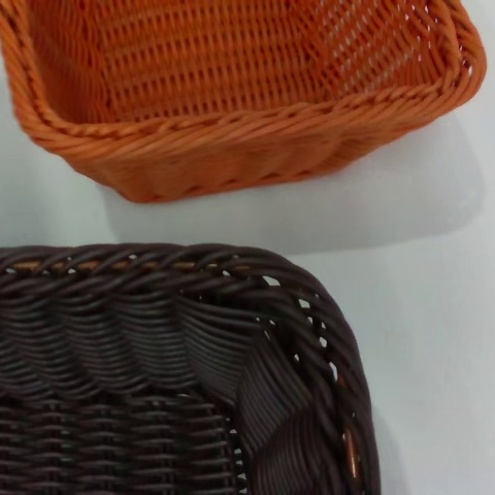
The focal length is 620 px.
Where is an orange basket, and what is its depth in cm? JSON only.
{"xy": [232, 155], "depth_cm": 27.7}
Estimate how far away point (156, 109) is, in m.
0.354
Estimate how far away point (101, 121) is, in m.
0.345
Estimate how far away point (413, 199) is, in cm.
33.7
